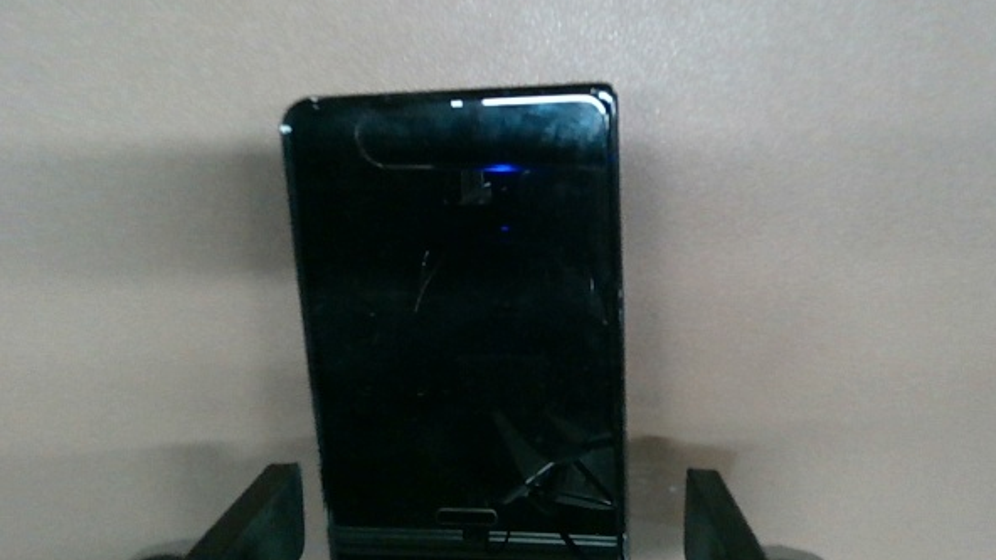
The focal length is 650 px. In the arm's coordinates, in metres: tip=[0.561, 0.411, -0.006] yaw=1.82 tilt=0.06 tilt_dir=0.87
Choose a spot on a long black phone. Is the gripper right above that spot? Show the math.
Long black phone: at (458, 343)
Where the gripper would land: (499, 481)
Gap right in the picture ≈ -0.007 m
Gap up in the picture ≈ 0.042 m
Picture right, in the arm's axes = (cos(yaw), sin(yaw)) = (cos(1.82), sin(1.82)) = (-0.247, 0.969)
Picture up, in the arm's axes = (-sin(yaw), cos(yaw)) = (-0.969, -0.247)
Move = gap right · picture right + gap up · picture up = -0.007 · (-0.247, 0.969) + 0.042 · (-0.969, -0.247) = (-0.039, -0.017) m
Goal = tip + move = (0.561, 0.411) + (-0.039, -0.017) = (0.522, 0.394) m
Distance to move = √((-0.039)² + (-0.017)²) = 0.043 m
Lined up (within 0.02 m)? 0.043 ≥ 0.02, so no
